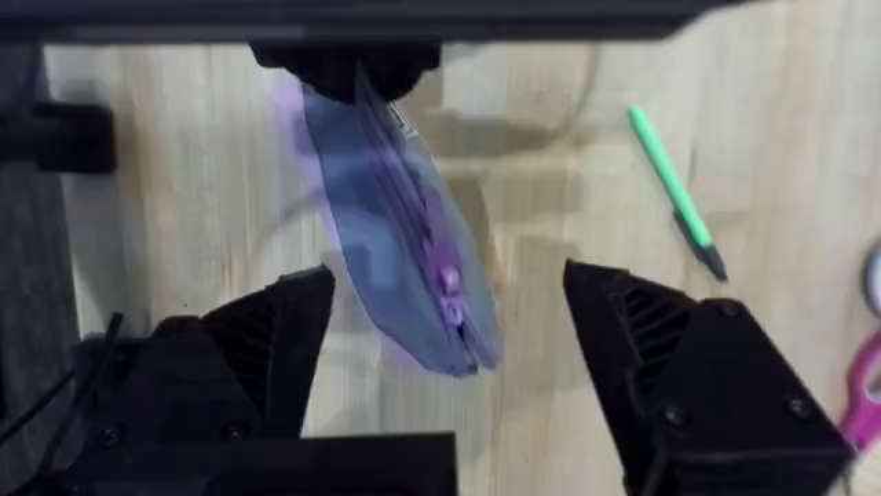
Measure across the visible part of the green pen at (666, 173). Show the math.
Physical size ≈ 14.5 cm
Edges: (633, 107), (720, 280)
Size in pixels = √((720 − 633)² + (280 − 107)²) = 194 px
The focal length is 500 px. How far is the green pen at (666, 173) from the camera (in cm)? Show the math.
Depth = focal length × physical size ÷ size in pixels = 500 × 14.5 ÷ 194 = 37.4 cm
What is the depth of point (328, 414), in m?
0.39
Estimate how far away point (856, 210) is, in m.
0.37
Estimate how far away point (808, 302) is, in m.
0.39
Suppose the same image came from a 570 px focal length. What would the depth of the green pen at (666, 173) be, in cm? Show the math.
Depth = focal length × physical size ÷ size in pixels = 570 × 14.5 ÷ 194 = 42.6 cm
